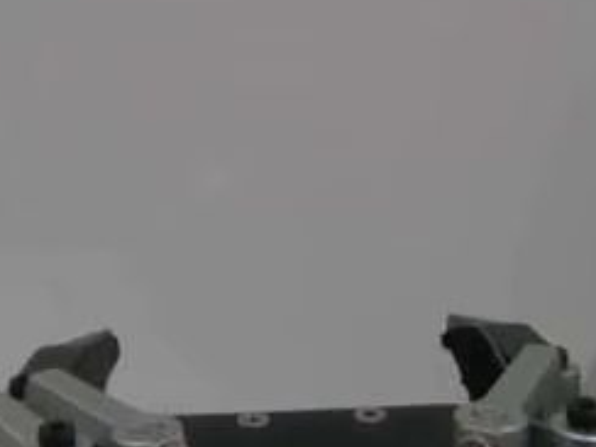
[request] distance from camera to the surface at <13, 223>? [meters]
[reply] 0.545 meters
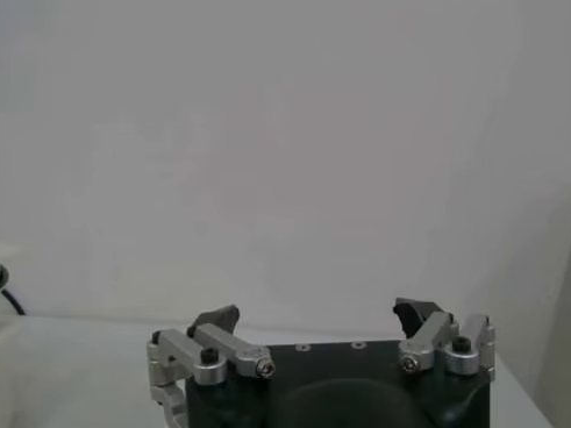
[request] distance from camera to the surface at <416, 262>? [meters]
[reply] 0.531 meters
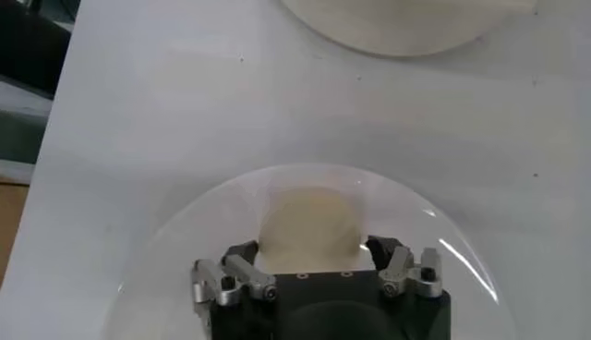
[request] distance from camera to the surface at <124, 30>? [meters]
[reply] 0.277 meters
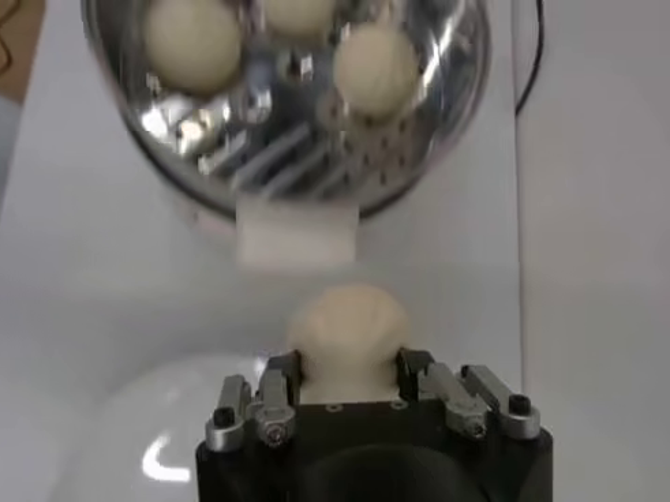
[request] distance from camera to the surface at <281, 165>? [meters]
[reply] 0.376 meters
